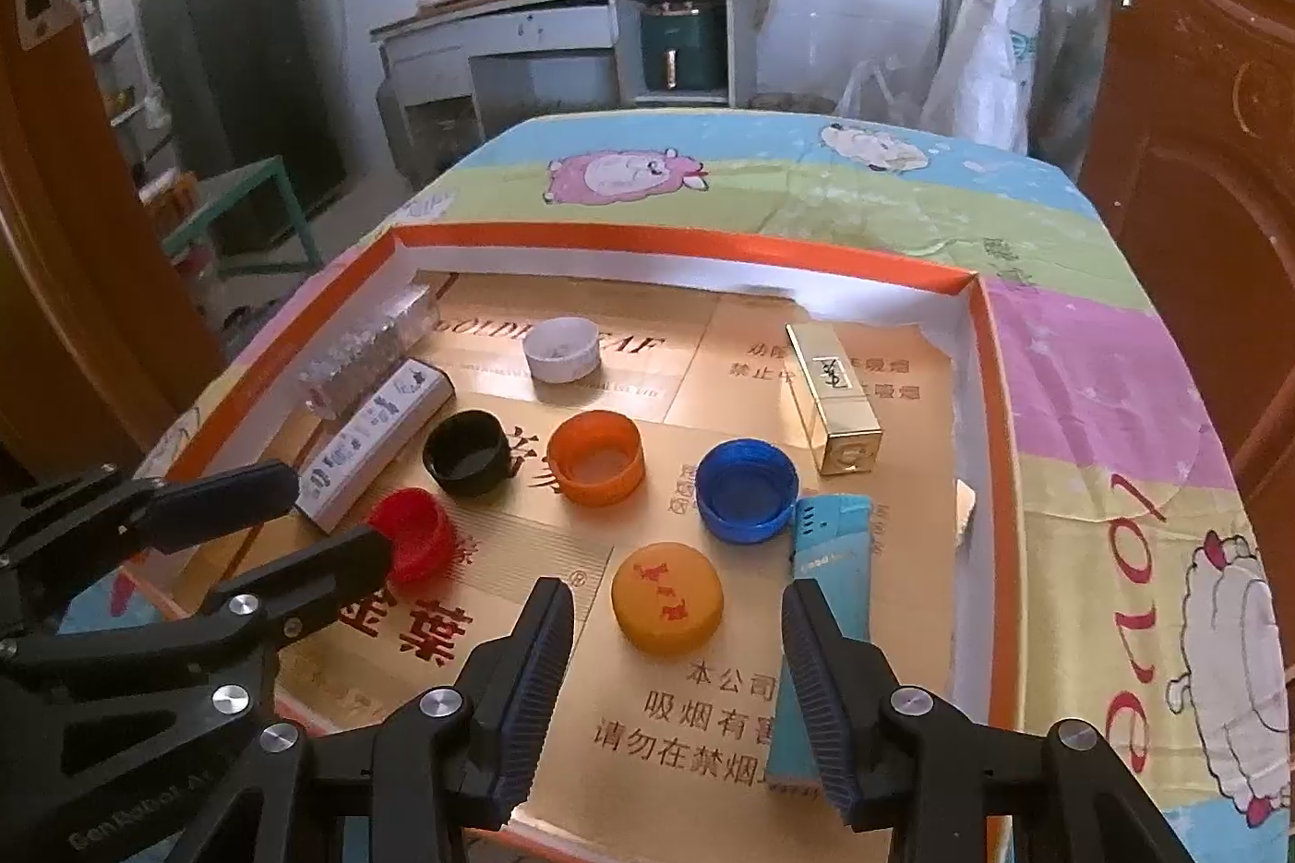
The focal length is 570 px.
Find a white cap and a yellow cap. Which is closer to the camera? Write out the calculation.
White cap: pixel (561, 349), depth ~ 21.4 cm
Yellow cap: pixel (667, 598), depth ~ 14.4 cm
Comparison: 14.4 < 21.4
Closer to the camera: yellow cap
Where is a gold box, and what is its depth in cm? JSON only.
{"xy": [833, 400], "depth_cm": 17.5}
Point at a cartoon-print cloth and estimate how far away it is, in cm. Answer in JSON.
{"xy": [1109, 404], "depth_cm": 20.0}
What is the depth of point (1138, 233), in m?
0.558
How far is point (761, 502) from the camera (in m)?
0.165
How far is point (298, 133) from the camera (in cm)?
186.1
